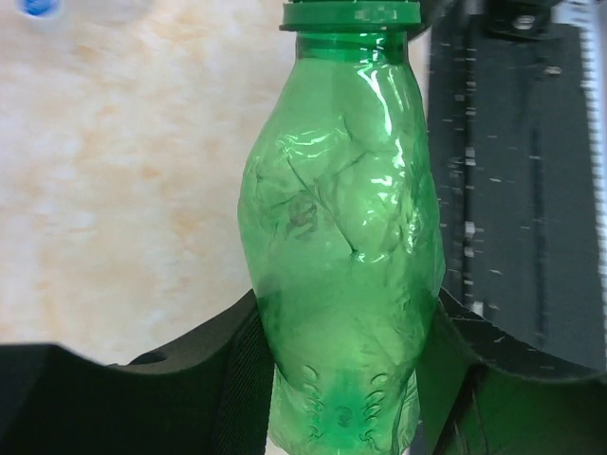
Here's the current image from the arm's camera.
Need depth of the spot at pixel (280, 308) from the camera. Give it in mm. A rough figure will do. 104
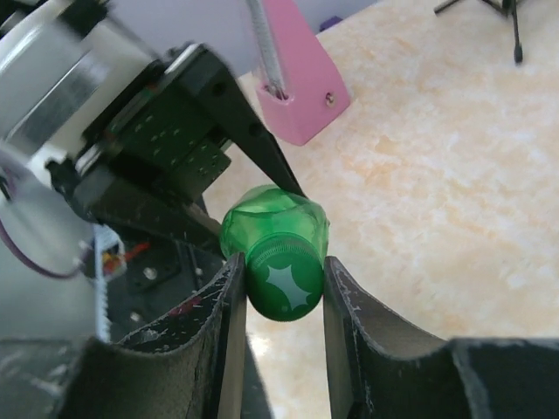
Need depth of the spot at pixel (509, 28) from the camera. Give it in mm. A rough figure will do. 515
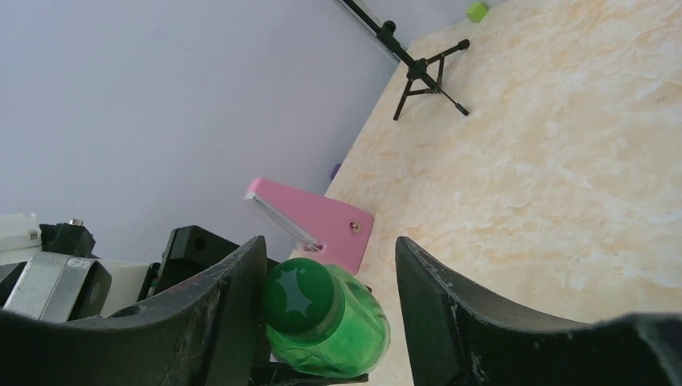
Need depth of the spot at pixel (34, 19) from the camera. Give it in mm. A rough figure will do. 570
